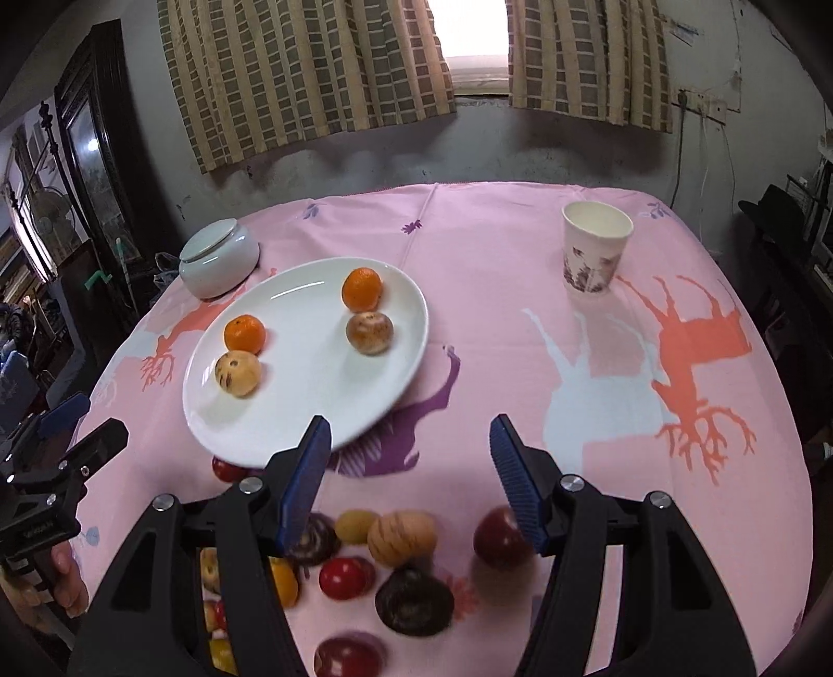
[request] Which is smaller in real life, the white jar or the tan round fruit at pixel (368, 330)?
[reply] The tan round fruit.
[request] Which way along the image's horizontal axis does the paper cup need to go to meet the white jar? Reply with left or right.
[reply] Left.
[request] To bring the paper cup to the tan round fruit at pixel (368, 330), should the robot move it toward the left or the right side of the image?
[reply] Left.
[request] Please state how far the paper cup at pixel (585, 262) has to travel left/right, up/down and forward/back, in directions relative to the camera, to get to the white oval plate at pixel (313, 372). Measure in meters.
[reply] Left by 0.252 m / down by 0.102 m / forward by 0.027 m.
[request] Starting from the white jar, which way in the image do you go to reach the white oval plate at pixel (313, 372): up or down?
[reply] Down.
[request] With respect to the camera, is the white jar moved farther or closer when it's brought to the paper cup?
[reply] Closer.
